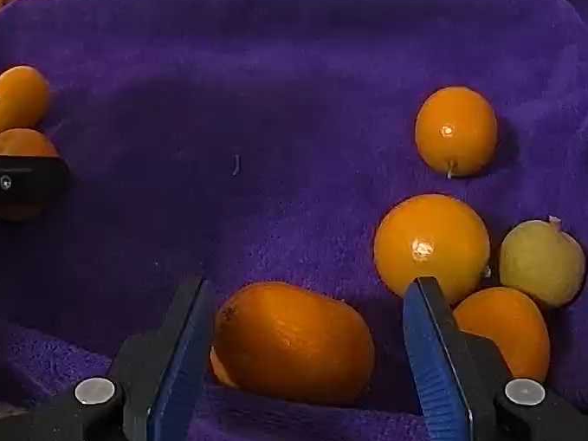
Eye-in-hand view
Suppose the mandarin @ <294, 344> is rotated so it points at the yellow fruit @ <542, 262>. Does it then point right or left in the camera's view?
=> Right.
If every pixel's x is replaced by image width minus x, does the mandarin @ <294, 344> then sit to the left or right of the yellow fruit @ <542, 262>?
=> Right.
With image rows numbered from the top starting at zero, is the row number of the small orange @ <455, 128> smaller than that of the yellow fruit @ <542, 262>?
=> Yes.
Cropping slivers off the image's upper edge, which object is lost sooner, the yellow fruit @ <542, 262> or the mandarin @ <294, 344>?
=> The yellow fruit.
